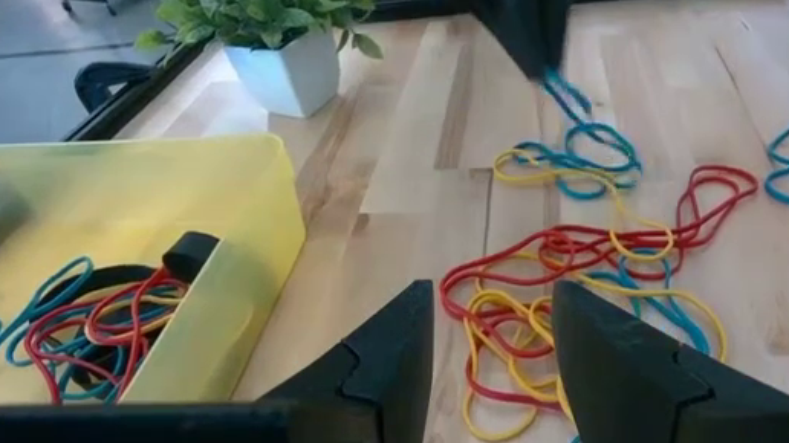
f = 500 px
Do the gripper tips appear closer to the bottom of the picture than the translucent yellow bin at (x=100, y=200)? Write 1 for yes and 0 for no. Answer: 1
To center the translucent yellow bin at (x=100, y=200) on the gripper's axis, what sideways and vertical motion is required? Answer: left: 10.1 inches and down: 2.1 inches
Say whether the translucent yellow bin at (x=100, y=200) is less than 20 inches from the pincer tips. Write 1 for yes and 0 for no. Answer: 1
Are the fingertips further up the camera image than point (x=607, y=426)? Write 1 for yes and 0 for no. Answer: 1
